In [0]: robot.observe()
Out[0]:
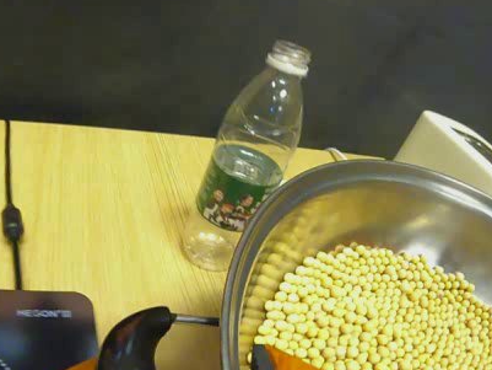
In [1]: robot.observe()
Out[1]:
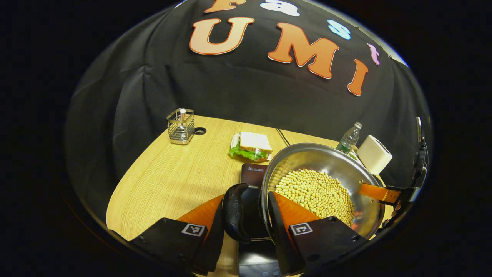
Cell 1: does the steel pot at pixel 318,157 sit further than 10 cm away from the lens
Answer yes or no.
yes
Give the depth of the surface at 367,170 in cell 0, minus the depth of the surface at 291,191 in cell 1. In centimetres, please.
5.2
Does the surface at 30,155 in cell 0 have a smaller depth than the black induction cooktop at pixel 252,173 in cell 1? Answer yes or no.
no
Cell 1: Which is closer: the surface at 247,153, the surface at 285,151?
surface at 285,151
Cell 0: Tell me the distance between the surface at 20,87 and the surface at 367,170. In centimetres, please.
49.8
